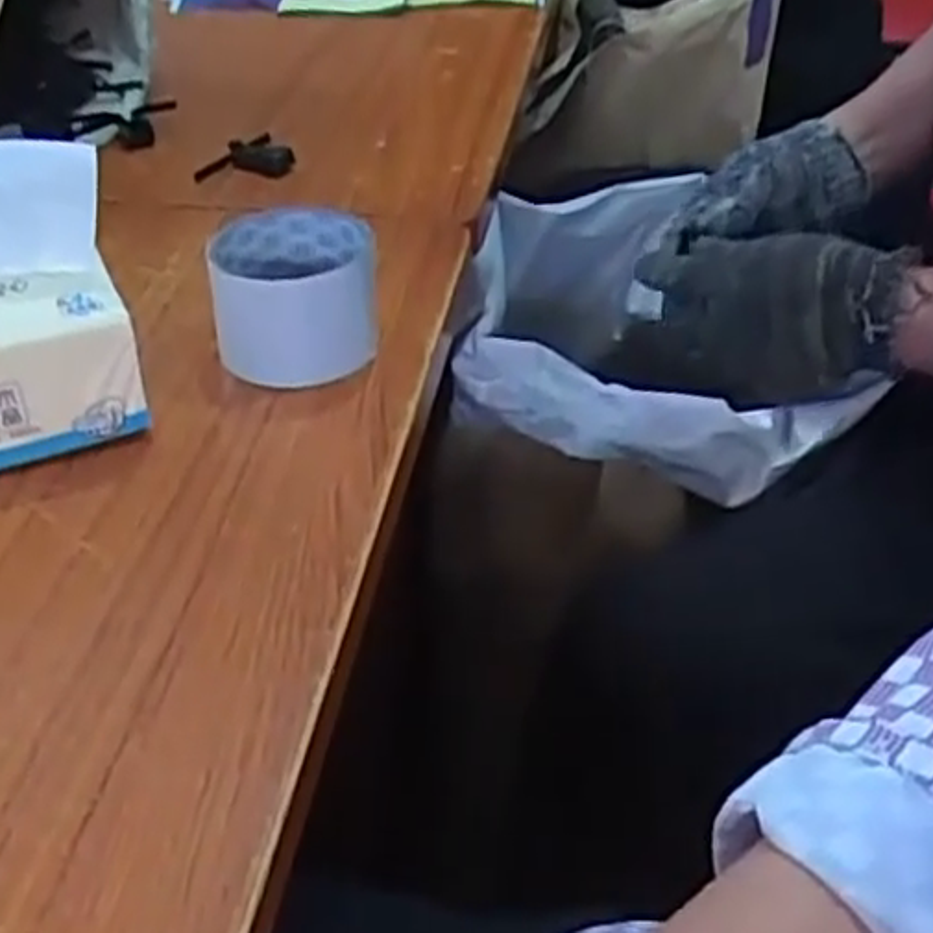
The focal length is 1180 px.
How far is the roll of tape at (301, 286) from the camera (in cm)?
61.7
